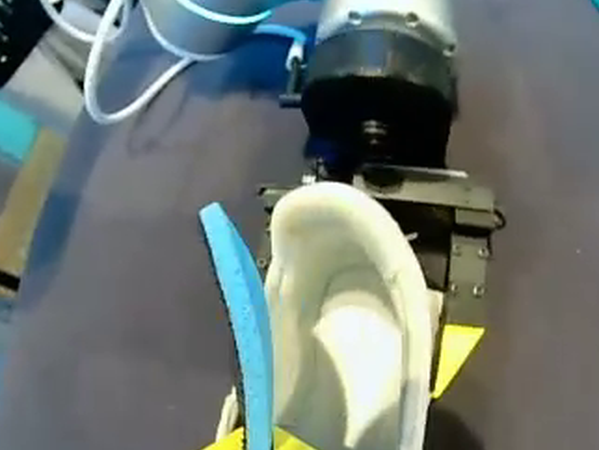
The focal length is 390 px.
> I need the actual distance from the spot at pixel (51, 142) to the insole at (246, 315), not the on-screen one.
245.3 centimetres
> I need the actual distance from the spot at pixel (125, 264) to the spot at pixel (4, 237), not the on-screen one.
207.6 centimetres
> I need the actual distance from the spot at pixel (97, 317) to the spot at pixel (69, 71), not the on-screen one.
98.3 centimetres
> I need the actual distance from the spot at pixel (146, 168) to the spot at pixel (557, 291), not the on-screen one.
34.9 centimetres
